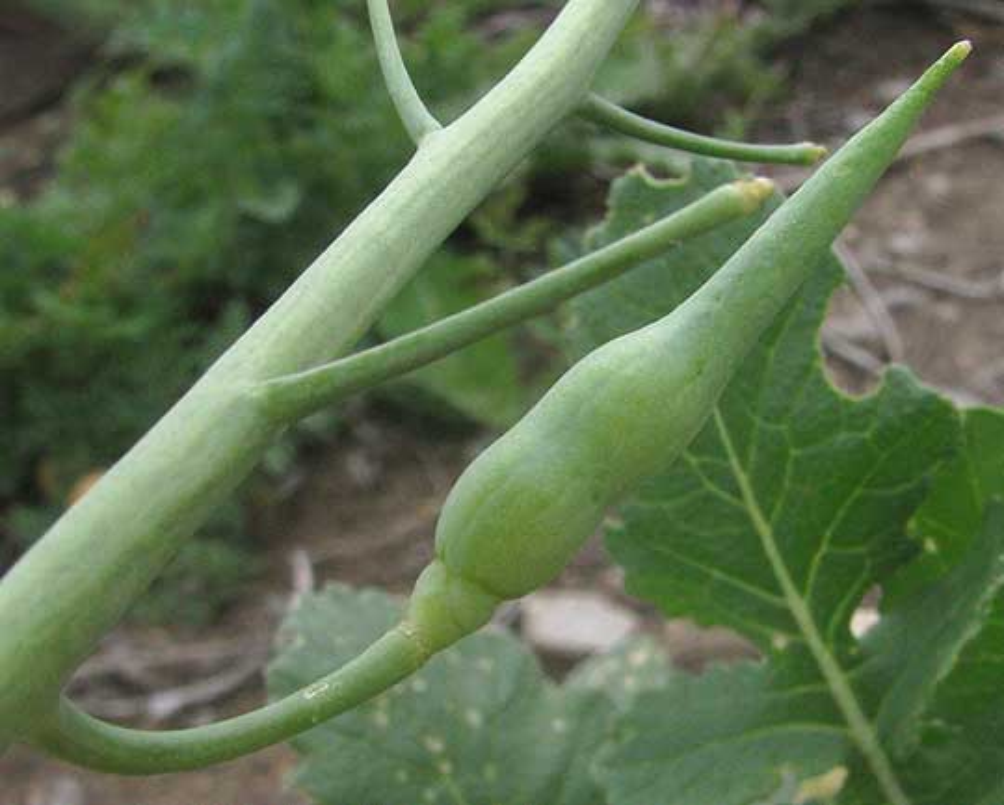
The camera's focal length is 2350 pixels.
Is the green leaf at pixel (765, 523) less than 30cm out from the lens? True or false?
True
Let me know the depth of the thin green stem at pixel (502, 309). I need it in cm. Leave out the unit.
13.5
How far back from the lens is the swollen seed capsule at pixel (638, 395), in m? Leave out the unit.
0.133
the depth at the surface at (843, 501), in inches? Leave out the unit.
7.6
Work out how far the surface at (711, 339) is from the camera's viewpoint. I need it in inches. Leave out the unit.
5.3
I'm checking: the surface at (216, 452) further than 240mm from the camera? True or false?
False
